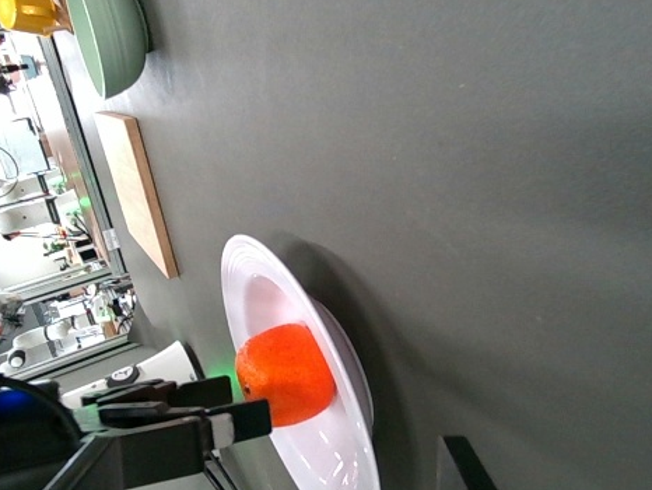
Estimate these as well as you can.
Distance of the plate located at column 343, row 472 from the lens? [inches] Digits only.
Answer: 14.0
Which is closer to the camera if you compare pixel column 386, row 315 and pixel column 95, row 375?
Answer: pixel column 386, row 315
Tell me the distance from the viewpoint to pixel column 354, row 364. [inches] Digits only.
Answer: 11.2
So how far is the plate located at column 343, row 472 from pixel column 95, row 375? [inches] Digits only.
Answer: 48.1
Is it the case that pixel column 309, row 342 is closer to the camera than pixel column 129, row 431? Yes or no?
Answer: no
